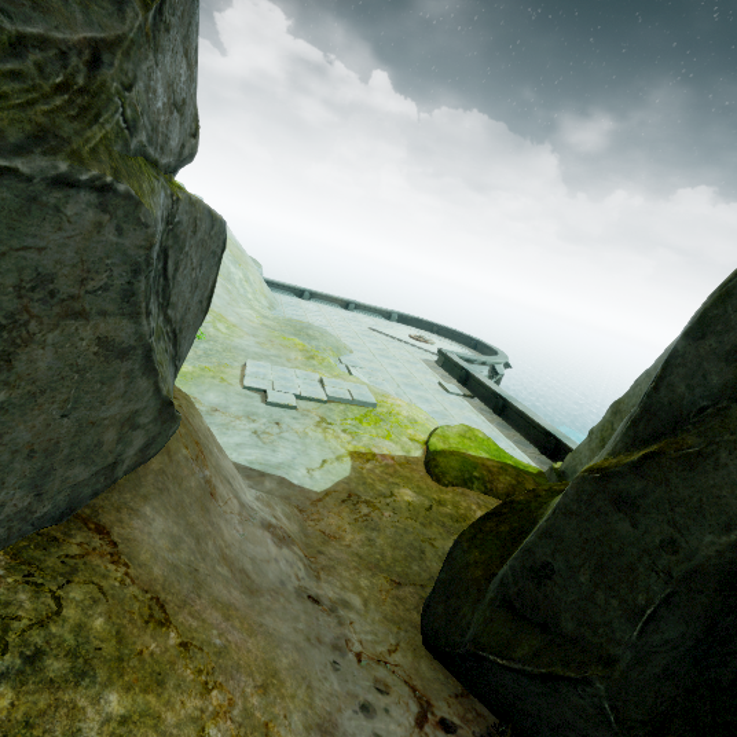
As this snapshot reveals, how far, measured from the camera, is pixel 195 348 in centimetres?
1414

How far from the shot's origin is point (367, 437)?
448 inches

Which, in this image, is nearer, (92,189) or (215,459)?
(92,189)

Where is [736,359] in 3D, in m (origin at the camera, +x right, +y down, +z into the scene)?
(3.18, -0.08, 3.76)

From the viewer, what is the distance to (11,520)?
8.01 feet

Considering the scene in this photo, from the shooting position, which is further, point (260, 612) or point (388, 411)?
point (388, 411)

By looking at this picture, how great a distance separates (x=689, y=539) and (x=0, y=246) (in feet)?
16.1

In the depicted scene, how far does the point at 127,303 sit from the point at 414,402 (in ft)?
50.7

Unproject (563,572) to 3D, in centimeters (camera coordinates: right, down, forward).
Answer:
(190, 200, 424)

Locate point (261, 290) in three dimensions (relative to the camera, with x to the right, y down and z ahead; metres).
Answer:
(-6.61, -4.80, 27.44)

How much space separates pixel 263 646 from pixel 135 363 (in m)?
2.79

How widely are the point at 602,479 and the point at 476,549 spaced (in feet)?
7.68

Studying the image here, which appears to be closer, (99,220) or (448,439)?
(99,220)

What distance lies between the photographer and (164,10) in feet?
7.78

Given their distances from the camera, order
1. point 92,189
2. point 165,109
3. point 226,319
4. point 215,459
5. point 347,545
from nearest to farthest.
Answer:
point 92,189 < point 165,109 < point 215,459 < point 347,545 < point 226,319

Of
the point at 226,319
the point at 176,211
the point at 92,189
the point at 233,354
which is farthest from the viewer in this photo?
the point at 226,319

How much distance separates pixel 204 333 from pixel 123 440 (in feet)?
44.7

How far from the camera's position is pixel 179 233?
10.7 ft

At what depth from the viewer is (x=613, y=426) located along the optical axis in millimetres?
10425

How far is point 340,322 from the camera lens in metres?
29.6

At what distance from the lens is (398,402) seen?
14863 millimetres

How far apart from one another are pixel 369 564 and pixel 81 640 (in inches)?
187

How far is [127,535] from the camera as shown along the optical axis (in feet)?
11.2
